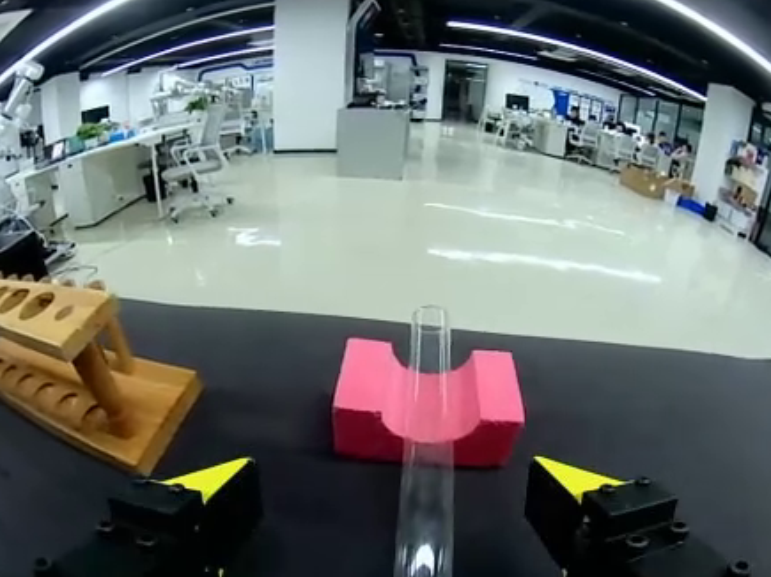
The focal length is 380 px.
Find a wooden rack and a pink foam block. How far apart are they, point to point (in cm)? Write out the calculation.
Wooden rack: pixel (110, 402), depth ≈ 13.0 cm
Pink foam block: pixel (374, 415), depth ≈ 14.8 cm
Gap in the image plane ≈ 12.2 cm
Depth gap = 14.8 − 13.0 = 1.8 cm
Total distance = √(gap in the image plane² + depth gap²) = √(12.2² + 1.8²) = 12.3 cm
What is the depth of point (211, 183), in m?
3.09
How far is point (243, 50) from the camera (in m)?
4.34
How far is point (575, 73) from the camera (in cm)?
486.0
